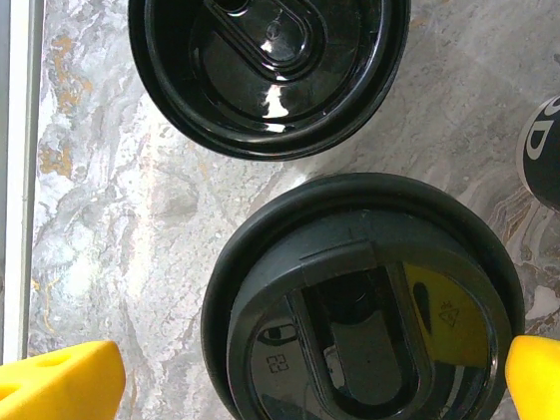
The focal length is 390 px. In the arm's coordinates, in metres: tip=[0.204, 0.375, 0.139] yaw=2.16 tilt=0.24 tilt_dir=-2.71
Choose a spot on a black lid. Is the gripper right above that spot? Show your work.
Black lid: pixel (267, 65)
Spot straight below the gripper: (316, 357)
Gap right in the image ~ -0.014 m
Gap up in the image ~ 0.077 m
Image right, in the arm's axes = (cos(yaw), sin(yaw)) = (cos(2.16), sin(2.16)) = (-0.556, 0.831)
Image up, in the arm's axes = (-sin(yaw), cos(yaw)) = (-0.831, -0.556)
Move = gap right * image right + gap up * image up = -0.014 * (-0.556, 0.831) + 0.077 * (-0.831, -0.556) = (-0.056, -0.054) m
Goal = tip + move = (0.204, 0.375) + (-0.056, -0.054) = (0.148, 0.321) m
Length of the move = sqrt((-0.056)**2 + (-0.054)**2) = 0.078 m
Lined up (within 0.02 m)? 0.078 >= 0.02, so no
